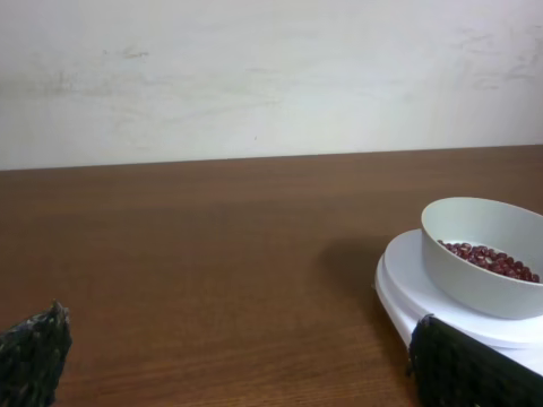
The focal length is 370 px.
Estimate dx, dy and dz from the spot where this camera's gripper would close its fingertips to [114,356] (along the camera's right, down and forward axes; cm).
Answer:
(-11.5, 8.6, 18.4)

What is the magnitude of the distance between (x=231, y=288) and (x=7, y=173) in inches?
16.99

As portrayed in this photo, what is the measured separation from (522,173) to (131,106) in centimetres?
64.3

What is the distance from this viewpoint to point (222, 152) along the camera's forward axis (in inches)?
24.49

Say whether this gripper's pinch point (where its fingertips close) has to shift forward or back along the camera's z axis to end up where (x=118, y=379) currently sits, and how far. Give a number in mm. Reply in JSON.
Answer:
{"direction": "forward", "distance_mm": 167}

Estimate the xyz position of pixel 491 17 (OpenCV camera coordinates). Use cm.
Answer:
(35.4, -30.1, 61.4)

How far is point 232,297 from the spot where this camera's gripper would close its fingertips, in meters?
0.255

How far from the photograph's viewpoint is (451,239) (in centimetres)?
36.0

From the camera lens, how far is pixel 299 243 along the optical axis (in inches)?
16.77

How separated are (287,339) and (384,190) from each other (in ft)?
1.049

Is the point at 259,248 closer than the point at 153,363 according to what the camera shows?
No

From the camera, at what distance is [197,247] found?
16.03 inches

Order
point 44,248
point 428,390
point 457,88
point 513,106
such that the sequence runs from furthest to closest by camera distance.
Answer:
1. point 513,106
2. point 457,88
3. point 44,248
4. point 428,390

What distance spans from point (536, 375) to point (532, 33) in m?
0.762

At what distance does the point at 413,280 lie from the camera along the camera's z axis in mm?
321

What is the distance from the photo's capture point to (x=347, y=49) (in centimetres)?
58.7

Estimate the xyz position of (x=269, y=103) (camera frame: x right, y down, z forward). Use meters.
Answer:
(-0.004, -0.163, 0.600)

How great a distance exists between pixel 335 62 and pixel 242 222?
1.029 ft

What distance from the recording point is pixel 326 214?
0.486 m

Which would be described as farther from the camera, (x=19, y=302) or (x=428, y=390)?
(x=19, y=302)

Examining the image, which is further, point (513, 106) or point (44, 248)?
point (513, 106)

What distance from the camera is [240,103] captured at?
590 millimetres

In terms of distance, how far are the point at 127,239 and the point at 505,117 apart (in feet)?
2.307

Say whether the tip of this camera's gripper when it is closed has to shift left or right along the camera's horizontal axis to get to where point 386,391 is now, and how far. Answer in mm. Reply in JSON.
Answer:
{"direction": "right", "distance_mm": 91}

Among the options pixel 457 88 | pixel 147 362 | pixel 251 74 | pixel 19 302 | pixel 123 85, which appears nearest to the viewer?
pixel 147 362

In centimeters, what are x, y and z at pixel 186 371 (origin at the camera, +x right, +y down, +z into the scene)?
(-6.5, 12.7, 27.3)

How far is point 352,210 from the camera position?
0.499m
